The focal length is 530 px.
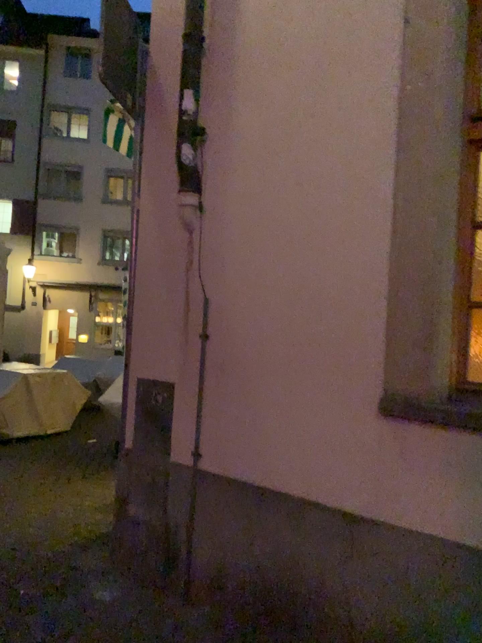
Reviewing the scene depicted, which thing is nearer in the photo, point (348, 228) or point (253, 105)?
point (348, 228)

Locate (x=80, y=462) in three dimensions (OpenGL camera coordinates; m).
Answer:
(-1.49, -1.38, -4.99)

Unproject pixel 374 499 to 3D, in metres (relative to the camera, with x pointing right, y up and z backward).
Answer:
(0.53, -0.73, -2.09)

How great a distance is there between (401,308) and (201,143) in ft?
4.59

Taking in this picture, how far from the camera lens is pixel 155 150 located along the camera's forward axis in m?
2.92

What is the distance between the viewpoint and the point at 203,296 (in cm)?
271

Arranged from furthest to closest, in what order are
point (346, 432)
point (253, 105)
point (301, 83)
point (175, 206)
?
point (175, 206), point (253, 105), point (301, 83), point (346, 432)

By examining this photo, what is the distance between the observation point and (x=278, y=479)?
237cm

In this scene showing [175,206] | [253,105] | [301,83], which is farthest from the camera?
[175,206]

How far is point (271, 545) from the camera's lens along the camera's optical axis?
2.35m

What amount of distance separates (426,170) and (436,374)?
2.60 feet

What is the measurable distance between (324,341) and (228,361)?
53 cm

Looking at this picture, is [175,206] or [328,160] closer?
[328,160]

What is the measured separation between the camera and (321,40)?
235 cm

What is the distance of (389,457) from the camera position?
2.07 meters

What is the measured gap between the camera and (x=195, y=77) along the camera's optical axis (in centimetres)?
284

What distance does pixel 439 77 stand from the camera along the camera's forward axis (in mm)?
2094

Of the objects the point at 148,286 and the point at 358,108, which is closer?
the point at 358,108

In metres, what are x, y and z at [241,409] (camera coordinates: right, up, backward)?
(0.00, -0.45, -2.53)

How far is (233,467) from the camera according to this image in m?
2.53

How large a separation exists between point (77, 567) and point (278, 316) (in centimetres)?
186

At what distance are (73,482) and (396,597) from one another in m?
3.27

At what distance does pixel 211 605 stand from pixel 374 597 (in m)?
0.87
